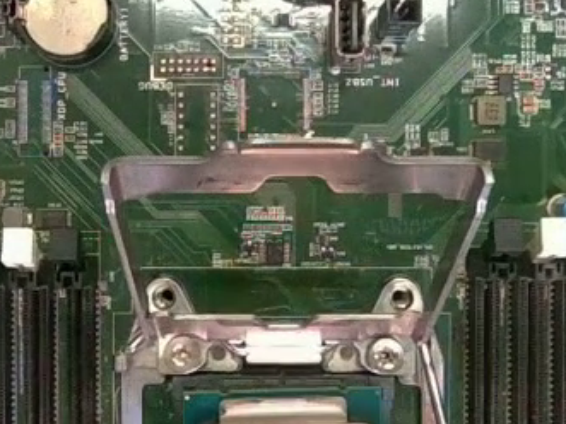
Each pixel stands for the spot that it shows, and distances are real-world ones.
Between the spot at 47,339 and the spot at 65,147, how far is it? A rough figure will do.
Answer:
Approx. 5 cm
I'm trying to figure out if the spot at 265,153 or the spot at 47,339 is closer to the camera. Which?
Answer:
The spot at 265,153
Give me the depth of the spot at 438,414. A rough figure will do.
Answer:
Approx. 16 cm
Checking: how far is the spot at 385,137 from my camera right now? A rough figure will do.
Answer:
Approx. 16 cm
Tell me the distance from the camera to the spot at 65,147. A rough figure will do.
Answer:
Approx. 16 cm
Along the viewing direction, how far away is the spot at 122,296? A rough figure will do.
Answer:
Approx. 16 cm
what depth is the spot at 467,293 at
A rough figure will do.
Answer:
Approx. 16 cm
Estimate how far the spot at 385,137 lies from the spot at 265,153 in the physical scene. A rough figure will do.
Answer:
Approx. 6 cm
